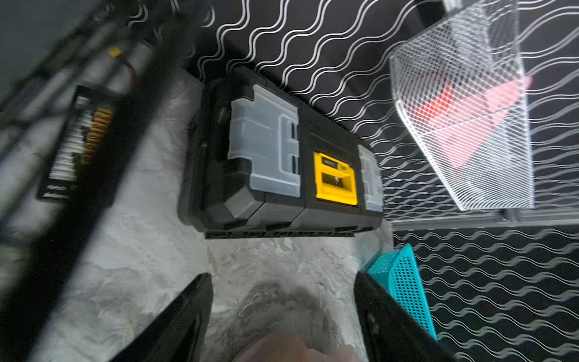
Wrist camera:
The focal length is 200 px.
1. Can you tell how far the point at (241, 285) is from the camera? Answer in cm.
37.1 centimeters.
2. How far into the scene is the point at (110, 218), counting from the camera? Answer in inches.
10.4 inches.
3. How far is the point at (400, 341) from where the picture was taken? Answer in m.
0.068 meters.
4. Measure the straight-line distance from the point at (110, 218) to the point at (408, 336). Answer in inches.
13.2 inches.
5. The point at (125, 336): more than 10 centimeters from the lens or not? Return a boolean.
True
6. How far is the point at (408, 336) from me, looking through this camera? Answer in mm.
67 millimeters.
